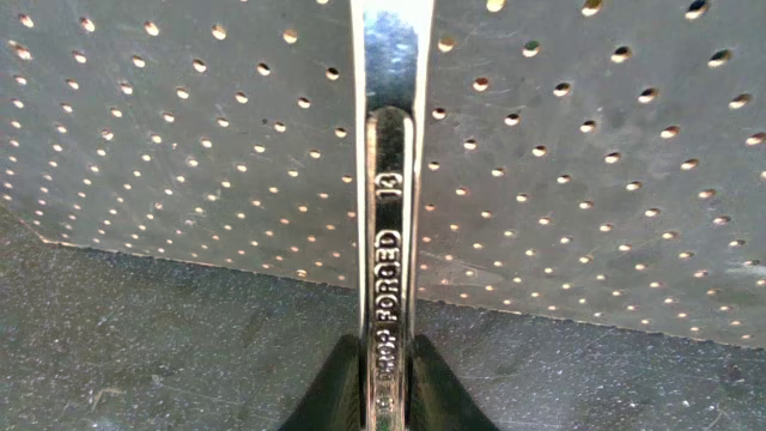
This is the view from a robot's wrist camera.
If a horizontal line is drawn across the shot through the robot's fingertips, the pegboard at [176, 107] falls above it.
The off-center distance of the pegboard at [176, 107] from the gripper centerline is 9 cm to the left.
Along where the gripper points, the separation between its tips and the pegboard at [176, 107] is 9 cm.
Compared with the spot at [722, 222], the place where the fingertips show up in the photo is lower.
